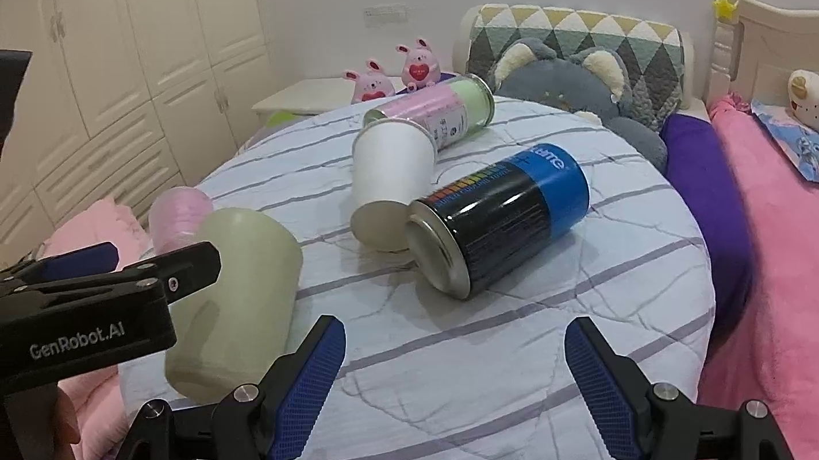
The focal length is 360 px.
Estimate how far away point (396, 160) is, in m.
0.243
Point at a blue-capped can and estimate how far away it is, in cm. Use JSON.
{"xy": [470, 232], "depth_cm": 18.4}
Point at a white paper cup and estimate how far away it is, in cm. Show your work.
Location: (394, 154)
Endpoints: (353, 183), (430, 186)
Size in the image = √((430 − 353)² + (186 − 183)²) = 77 px
Physical size ≈ 5.5 cm
Distance = focal length × physical size / size in the image = 360 × 5.5 / 77 = 25.7 cm
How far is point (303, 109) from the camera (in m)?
1.256
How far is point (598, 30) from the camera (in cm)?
83.3
